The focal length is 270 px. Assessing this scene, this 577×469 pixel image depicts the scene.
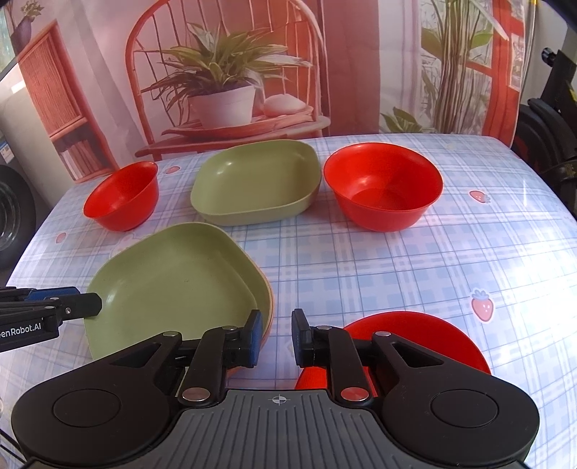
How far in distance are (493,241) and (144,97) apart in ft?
2.224

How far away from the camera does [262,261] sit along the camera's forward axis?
25.7 centimetres

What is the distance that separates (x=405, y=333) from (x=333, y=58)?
51.7cm

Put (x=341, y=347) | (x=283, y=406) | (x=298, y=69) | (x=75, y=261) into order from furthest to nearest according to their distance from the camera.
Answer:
(x=298, y=69) > (x=75, y=261) > (x=341, y=347) > (x=283, y=406)

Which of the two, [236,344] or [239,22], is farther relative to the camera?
[239,22]

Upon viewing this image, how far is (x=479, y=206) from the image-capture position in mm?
259

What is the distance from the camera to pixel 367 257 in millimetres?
241

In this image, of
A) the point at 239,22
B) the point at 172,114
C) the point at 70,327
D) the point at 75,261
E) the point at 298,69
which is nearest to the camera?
the point at 70,327

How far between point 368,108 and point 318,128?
4.84 inches

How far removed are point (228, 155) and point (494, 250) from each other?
35.3 cm

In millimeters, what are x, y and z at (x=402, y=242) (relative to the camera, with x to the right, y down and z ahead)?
(122, -10, 246)

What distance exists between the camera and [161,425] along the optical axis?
4.3cm

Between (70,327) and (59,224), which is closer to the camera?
(70,327)

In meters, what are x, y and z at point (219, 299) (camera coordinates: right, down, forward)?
(-0.046, 0.036, 0.199)

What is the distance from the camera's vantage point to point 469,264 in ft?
0.704

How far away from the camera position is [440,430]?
3.9 centimetres

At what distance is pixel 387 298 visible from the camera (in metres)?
0.211

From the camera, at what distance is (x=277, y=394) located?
0.057 metres

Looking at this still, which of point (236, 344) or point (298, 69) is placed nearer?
point (236, 344)

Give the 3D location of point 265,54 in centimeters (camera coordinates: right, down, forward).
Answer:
(-2.7, -38.5, 42.0)

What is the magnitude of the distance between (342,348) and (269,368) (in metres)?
0.122

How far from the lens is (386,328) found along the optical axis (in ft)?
0.489

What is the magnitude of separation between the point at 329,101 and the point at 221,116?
236mm
